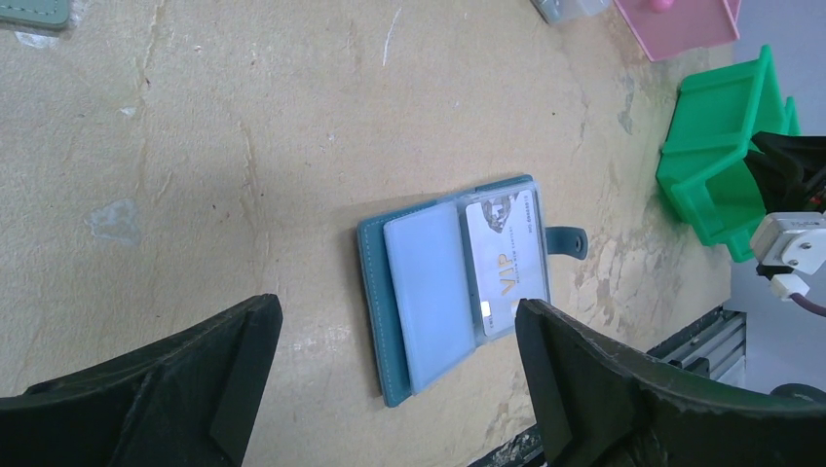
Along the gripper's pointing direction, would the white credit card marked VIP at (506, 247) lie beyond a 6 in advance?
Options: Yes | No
No
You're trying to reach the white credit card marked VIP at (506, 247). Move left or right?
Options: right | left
right
